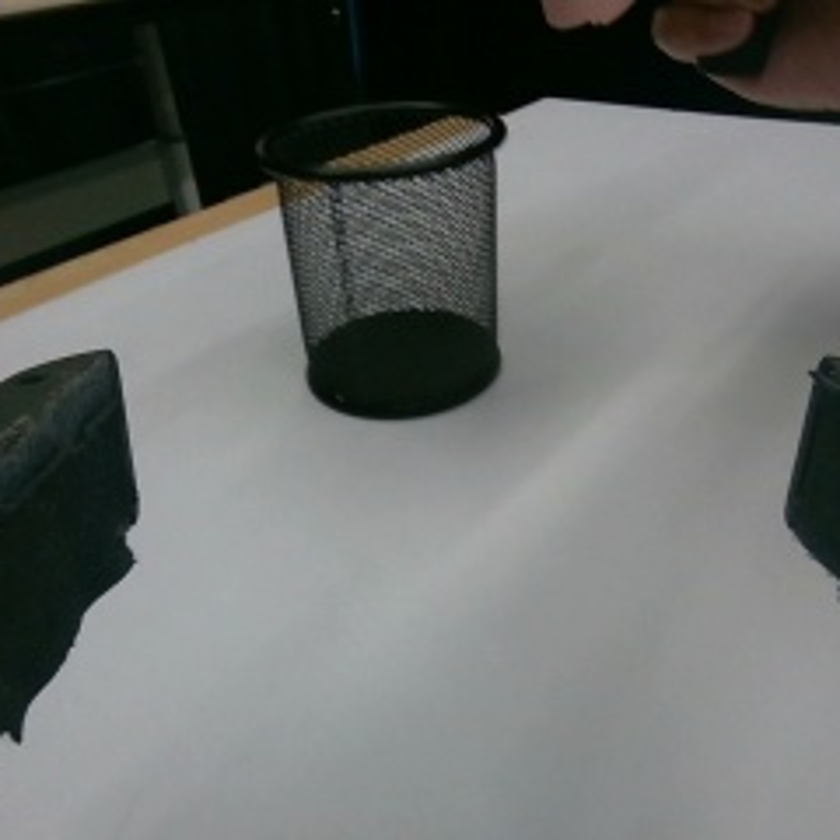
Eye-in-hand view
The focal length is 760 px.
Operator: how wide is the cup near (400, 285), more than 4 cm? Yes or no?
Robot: Yes
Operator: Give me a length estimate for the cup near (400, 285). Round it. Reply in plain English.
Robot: The overall length of the cup near (400, 285) works out to 13 cm.
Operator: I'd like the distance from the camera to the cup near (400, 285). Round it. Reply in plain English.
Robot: The cup near (400, 285) lies at roughly 27 cm from the camera.
